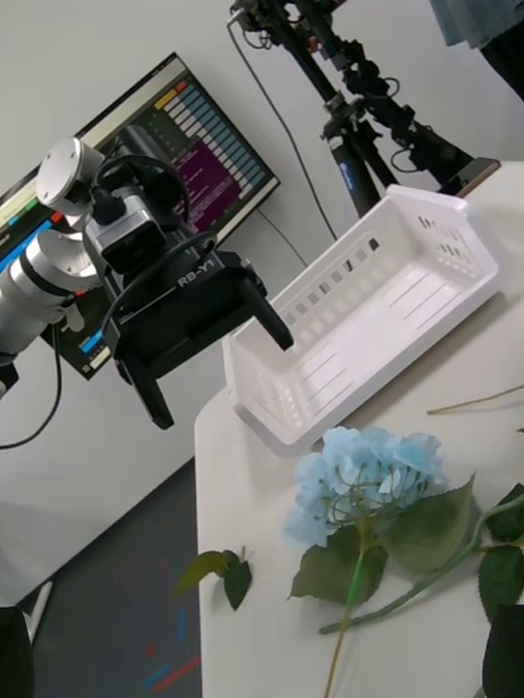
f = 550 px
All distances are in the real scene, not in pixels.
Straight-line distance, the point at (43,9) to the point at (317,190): 4 feet.
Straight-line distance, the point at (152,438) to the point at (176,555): 2 feet.
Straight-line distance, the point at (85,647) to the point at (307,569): 7 feet.
